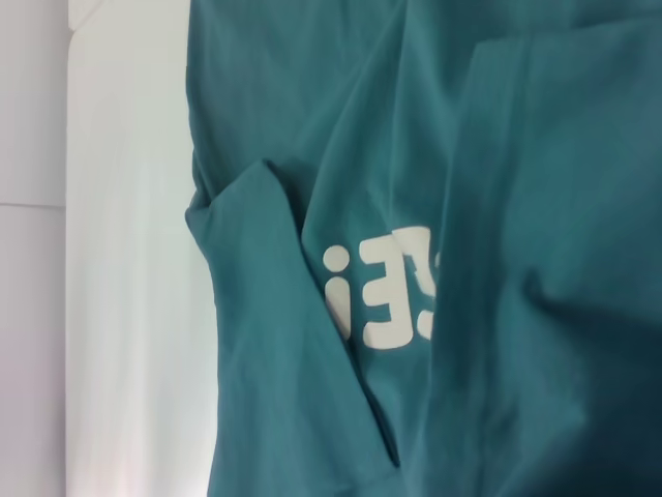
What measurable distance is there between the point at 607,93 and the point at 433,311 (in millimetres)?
102

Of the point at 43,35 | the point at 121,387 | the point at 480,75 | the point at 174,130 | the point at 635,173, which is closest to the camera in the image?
the point at 635,173

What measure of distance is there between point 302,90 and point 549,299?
205 mm

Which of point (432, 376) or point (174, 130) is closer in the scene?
point (432, 376)

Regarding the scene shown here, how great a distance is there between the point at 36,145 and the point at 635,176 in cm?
77.0

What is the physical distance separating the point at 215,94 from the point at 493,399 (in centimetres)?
29.2

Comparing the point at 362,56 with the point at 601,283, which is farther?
the point at 362,56

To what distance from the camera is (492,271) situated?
0.237 meters

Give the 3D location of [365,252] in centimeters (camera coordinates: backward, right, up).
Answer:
(-31.4, 1.4, 0.0)

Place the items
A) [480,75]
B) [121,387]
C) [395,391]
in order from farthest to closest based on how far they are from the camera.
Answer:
[121,387] > [395,391] > [480,75]

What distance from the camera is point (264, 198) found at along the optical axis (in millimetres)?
359

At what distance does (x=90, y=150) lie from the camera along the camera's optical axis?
2.263 ft

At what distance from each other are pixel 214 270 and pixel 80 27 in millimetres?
480

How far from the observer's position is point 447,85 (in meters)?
0.255

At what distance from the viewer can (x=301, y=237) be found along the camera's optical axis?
341mm

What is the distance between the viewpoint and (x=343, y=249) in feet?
1.059

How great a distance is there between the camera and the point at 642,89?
0.193 metres

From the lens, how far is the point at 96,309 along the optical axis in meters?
0.663

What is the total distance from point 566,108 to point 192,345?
0.350 m

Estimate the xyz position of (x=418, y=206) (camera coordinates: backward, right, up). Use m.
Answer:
(-0.268, 0.035, 0.019)

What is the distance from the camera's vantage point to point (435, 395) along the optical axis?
258mm

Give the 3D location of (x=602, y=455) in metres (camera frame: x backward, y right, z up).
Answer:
(-0.194, 0.081, -0.062)

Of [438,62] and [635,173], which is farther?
[438,62]
